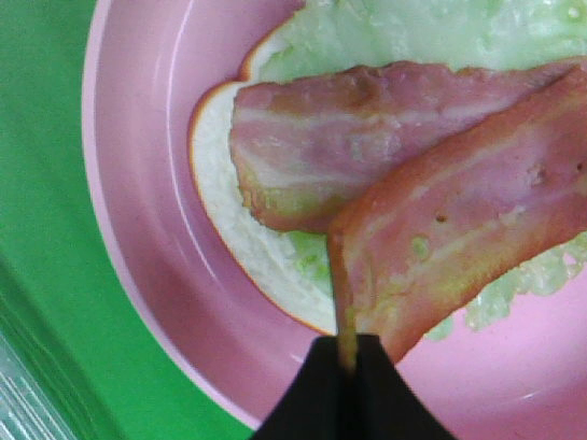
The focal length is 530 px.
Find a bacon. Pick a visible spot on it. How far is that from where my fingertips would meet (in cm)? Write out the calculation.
Where the fingertips would meet: at (342, 374), depth ≈ 12.1 cm
Bacon: at (508, 188), depth ≈ 14.4 cm
Ahead = object depth - fingertip depth = 14.4 - 12.1 = 2.3 cm
Right of the fingertips ≈ 4.5 cm
Down from the fingertips ≈ -4.4 cm
Distance = sqrt(ahead^2 + right^2 + down^2) = sqrt(2.3^2 + 4.5^2 + (-4.4)^2) = 6.7 cm
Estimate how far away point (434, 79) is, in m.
0.153
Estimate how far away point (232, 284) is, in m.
0.173
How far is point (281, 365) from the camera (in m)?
0.176
